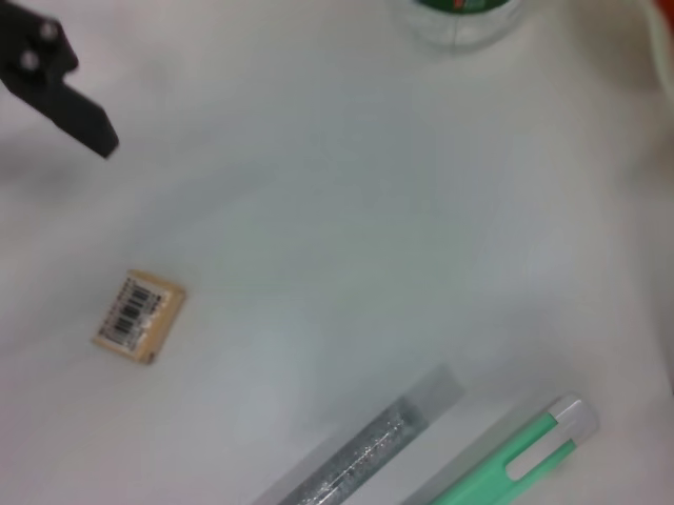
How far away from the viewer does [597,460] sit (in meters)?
0.23

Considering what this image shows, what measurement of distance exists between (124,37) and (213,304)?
130 mm

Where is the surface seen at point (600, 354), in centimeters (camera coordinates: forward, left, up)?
(23.6, -9.4, -3.7)

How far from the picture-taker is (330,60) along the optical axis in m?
0.28

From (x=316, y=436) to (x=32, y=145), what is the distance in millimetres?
173

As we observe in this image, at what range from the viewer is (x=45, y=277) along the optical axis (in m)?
0.26

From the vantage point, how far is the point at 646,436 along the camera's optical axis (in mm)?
227

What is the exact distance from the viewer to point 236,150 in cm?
26.8

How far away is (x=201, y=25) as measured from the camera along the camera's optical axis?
0.28m

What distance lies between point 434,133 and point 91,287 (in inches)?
6.01

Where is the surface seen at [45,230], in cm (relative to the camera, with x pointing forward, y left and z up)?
(26.6, 12.3, 1.0)

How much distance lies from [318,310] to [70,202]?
0.12m

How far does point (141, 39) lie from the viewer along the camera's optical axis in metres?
0.28

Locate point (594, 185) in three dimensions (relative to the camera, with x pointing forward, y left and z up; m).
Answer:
(0.251, -0.098, 0.027)

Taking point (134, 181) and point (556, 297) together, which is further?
point (134, 181)

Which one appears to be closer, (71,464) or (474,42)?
(71,464)

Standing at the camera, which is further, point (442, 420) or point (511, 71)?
point (511, 71)

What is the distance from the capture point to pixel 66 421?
9.65 inches

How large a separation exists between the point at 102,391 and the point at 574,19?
24.3 cm

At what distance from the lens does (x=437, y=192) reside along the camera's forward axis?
256 mm

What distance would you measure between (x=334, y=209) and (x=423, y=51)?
7.9 cm
